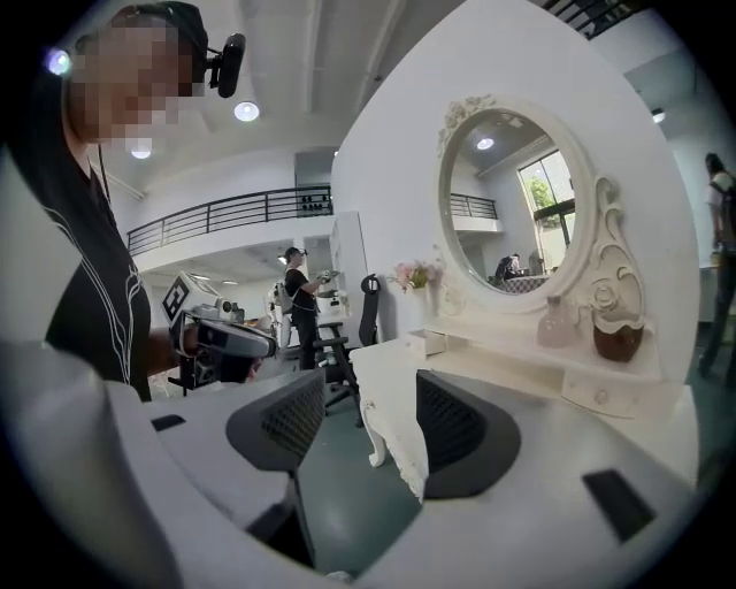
> What's the 3D distance pixel <316, 376> to pixel <429, 253> (mm)?
766 mm
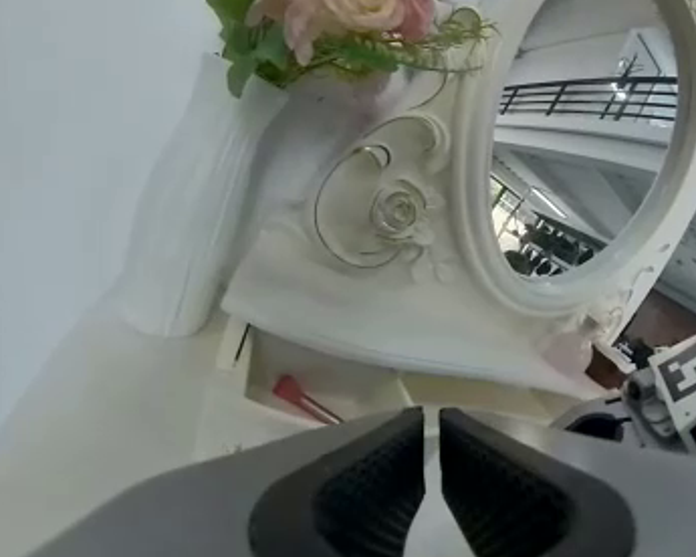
> What's the 3D distance pixel <281, 190> to pixel <507, 436> (mm)?
310 mm
